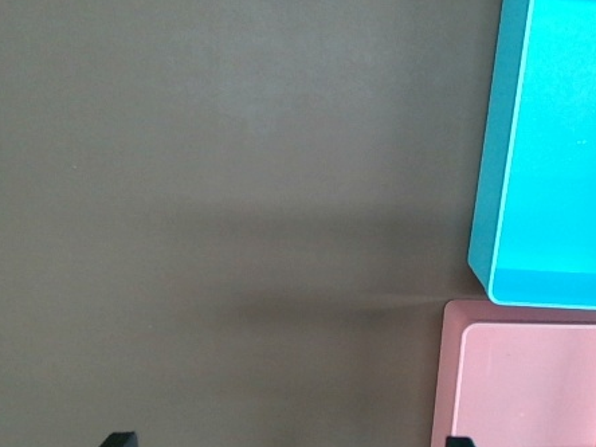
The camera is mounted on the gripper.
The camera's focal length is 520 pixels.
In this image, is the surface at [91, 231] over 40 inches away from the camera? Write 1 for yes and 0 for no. 0
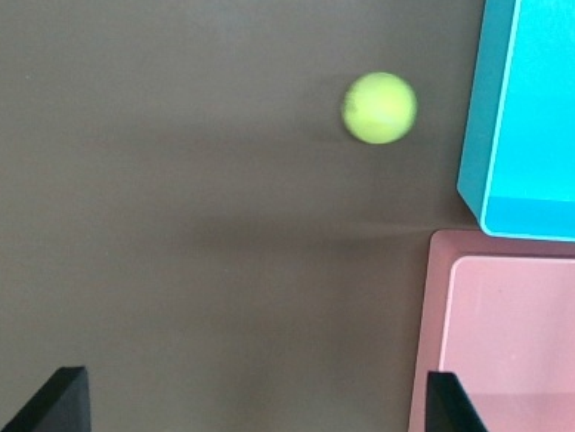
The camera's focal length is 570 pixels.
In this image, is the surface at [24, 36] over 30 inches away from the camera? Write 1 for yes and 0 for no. 0
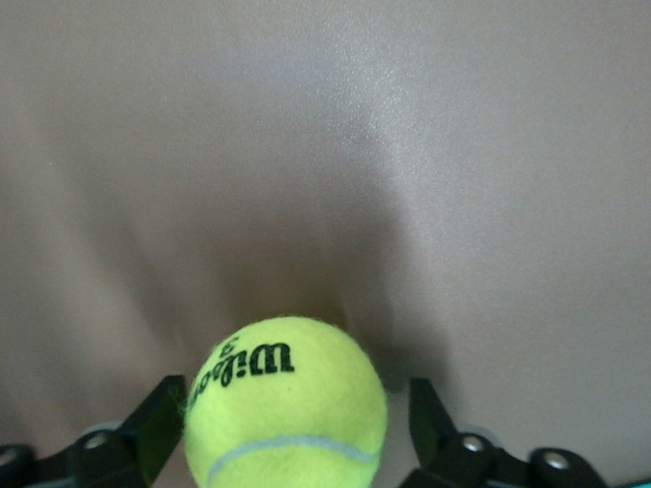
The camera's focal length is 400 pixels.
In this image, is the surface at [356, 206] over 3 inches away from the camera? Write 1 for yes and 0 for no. 1
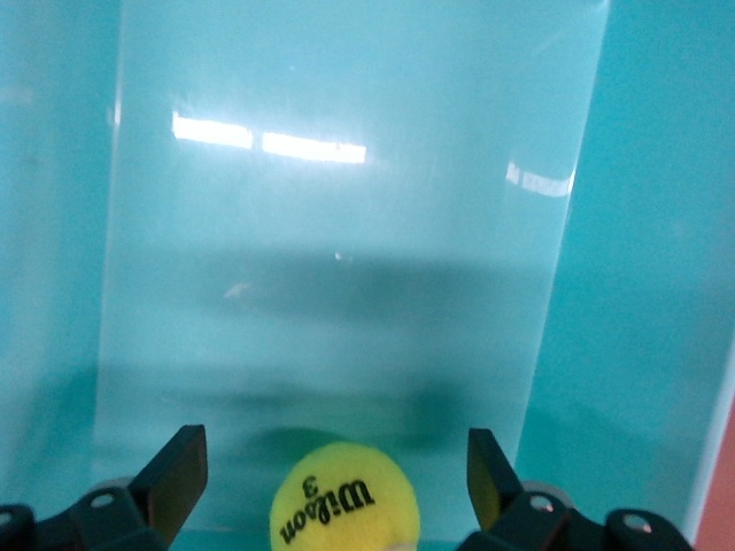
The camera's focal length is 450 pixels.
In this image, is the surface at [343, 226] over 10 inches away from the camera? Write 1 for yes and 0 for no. 0
